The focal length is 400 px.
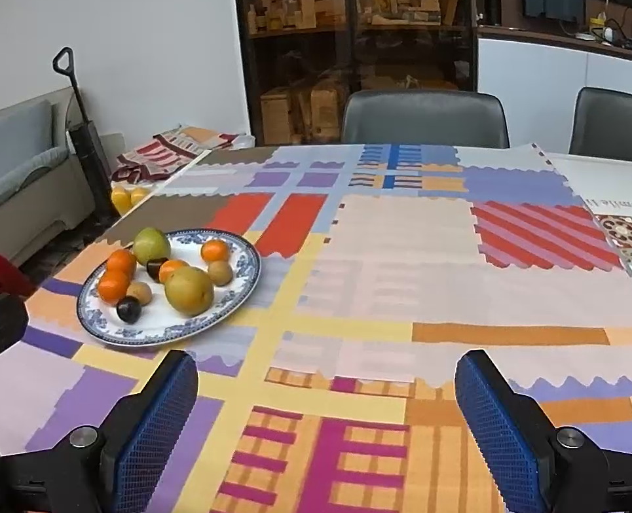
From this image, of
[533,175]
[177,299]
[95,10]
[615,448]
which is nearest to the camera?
[615,448]

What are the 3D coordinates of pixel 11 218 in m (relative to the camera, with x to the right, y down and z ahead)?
(-1.485, -0.172, 1.553)

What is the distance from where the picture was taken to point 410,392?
29.5 cm

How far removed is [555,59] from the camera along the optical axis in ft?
3.342

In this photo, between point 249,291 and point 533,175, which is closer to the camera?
point 249,291

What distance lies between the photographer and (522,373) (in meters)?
0.293

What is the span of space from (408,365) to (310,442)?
0.105m

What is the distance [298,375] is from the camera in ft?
1.056

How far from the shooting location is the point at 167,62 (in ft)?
5.633

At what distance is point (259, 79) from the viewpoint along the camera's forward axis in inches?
57.45

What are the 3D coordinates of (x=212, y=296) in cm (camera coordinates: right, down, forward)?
(-10.2, 4.0, 38.8)

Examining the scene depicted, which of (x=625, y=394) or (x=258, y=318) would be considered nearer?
(x=625, y=394)

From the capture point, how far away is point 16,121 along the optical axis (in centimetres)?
183.8

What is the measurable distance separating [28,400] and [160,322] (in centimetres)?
16.3

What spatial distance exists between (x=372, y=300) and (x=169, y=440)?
1.034 ft

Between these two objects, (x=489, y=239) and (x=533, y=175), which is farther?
(x=533, y=175)

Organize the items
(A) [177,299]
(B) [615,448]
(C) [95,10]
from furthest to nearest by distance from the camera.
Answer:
(C) [95,10]
(A) [177,299]
(B) [615,448]

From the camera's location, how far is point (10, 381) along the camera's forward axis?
31.3 cm

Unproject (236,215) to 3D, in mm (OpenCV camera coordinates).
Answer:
(-116, -60, 584)

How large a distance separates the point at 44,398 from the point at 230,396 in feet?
0.617

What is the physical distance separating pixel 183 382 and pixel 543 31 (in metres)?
1.802

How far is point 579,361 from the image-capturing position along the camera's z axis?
0.953 ft

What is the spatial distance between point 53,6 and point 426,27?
6.704ft
